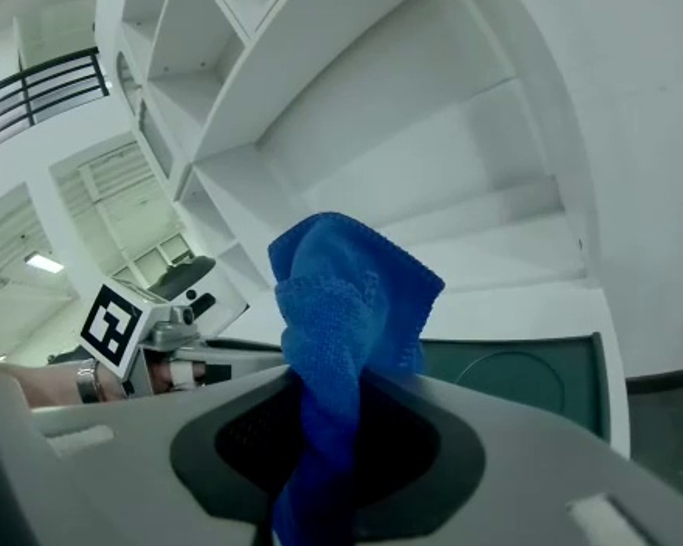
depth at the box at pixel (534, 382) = 138 mm
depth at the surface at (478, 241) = 435 mm
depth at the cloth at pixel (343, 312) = 91 mm
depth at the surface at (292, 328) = 95 mm
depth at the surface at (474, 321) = 304 mm
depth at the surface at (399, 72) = 380 mm
